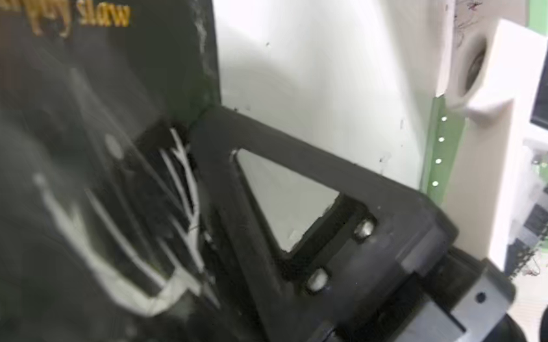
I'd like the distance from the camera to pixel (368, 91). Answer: 0.336 metres
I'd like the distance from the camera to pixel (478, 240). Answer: 0.133 metres
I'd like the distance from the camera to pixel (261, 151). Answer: 0.142 metres
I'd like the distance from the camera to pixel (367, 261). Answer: 0.125 metres
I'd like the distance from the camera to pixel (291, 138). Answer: 0.140 metres
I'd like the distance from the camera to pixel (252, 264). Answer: 0.137 metres
